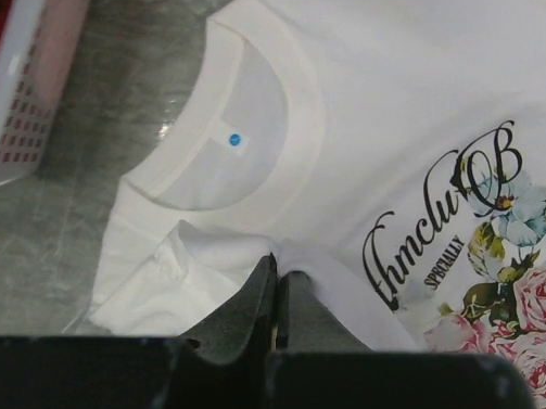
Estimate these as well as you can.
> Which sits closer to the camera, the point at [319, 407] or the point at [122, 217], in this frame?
Should be the point at [319, 407].
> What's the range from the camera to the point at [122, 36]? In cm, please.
The depth is 32.2 cm.
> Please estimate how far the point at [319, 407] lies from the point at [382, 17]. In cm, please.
Around 32.7 cm, point to point.
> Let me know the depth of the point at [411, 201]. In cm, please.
It's roughly 31.0 cm from the lens.
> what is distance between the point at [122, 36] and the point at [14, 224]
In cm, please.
About 16.2 cm apart.
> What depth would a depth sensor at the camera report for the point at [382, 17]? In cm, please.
30.9 cm, roughly.
